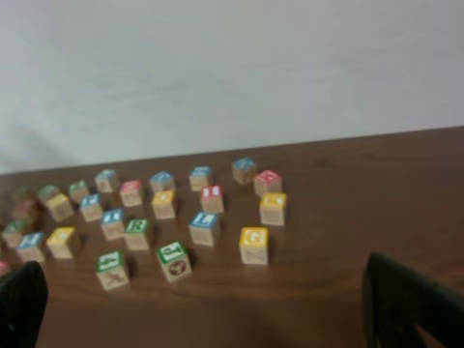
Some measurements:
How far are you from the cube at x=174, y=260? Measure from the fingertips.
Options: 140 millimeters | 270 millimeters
270 millimeters
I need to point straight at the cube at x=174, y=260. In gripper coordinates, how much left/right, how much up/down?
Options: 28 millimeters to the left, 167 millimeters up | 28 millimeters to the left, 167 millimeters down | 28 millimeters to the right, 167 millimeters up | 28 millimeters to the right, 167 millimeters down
28 millimeters to the left, 167 millimeters down
